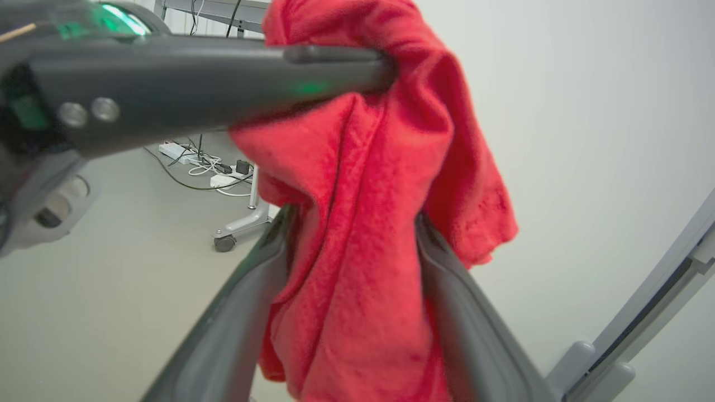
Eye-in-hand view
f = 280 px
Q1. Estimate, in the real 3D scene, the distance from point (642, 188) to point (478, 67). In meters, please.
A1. I'd say 0.363m.

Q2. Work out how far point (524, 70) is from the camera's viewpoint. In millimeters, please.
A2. Its depth is about 503mm.

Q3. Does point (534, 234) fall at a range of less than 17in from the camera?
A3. Nope

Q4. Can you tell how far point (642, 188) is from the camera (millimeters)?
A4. Maybe 450mm.

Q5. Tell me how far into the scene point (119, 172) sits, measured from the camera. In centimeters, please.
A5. I'd say 116.5cm.

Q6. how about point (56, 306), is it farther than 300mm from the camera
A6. Yep

